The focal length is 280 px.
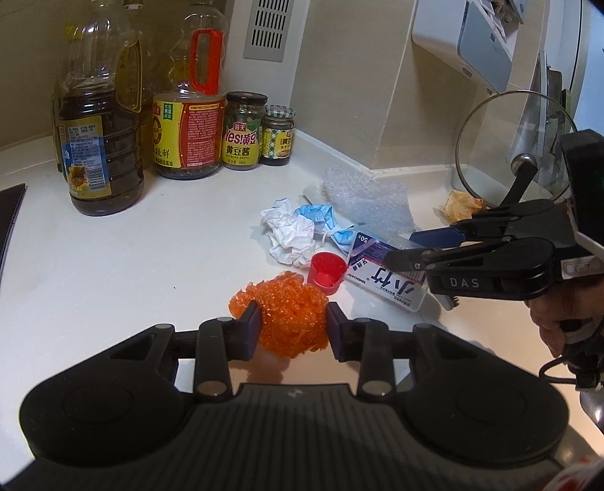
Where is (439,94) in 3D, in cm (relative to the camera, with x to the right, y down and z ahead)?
(25.0, -25.2, 39.4)

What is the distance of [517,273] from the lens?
11.9 centimetres

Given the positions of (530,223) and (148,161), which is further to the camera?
(148,161)

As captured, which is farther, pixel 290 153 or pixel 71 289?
pixel 290 153

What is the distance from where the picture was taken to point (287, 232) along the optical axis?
0.28 m

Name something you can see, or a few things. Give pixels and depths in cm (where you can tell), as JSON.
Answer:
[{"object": "orange mesh ball", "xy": [289, 317]}, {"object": "white counter", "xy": [113, 264], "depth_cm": 24.3}]

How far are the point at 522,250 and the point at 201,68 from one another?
0.40 metres

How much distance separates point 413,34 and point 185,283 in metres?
0.41

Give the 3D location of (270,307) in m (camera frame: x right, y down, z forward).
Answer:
(-0.013, 0.036, 0.149)

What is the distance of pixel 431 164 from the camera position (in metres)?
0.52

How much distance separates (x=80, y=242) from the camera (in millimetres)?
254

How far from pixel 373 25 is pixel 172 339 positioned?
44.5cm

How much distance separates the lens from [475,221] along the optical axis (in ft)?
0.72

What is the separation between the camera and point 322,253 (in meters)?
0.28

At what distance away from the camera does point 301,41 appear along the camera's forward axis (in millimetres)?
436

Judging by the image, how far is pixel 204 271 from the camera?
26.3cm

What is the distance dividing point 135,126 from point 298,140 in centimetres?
29.8

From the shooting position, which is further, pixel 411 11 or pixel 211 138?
pixel 211 138
